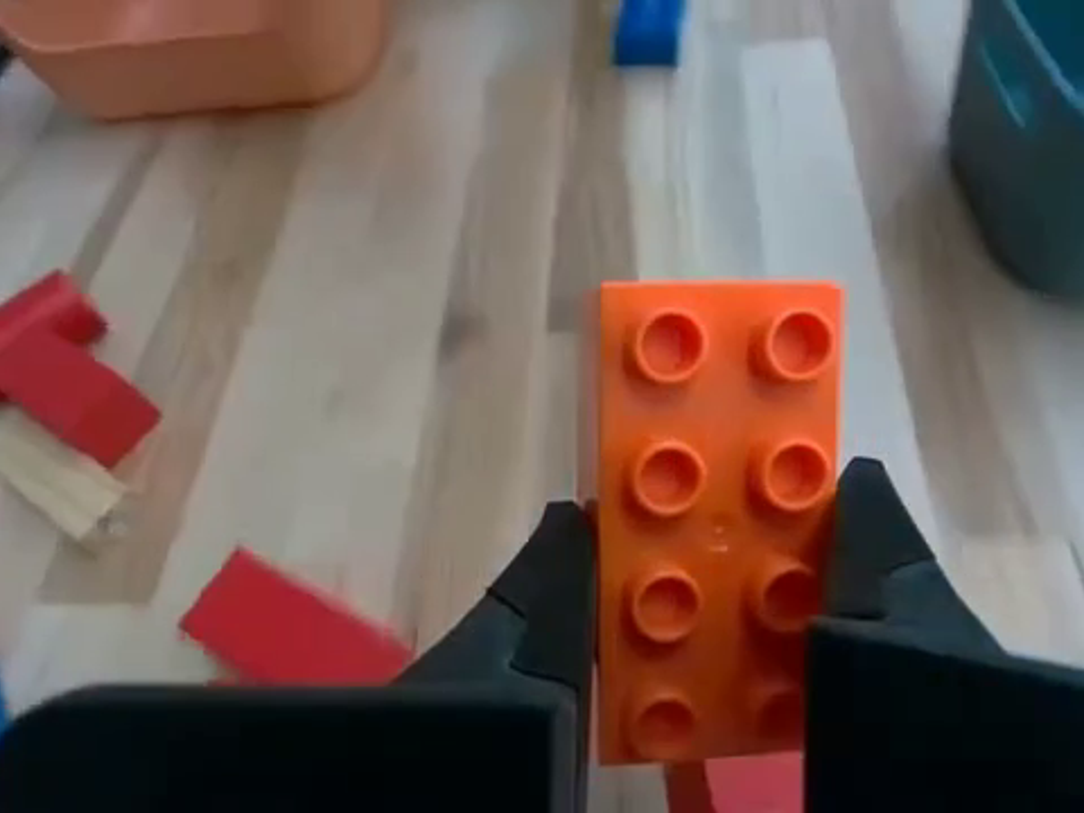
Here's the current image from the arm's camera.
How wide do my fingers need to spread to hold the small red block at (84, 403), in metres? I'd say 0.029 metres.
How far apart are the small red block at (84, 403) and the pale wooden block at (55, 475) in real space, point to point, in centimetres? Approximately 3.0 centimetres.
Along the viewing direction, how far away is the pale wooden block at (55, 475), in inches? Close to 10.7 inches.
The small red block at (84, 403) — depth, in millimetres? It's about 269 millimetres away.
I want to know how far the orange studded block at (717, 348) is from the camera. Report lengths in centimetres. 9.0 centimetres, roughly.
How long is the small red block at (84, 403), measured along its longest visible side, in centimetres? Approximately 6.5 centimetres.
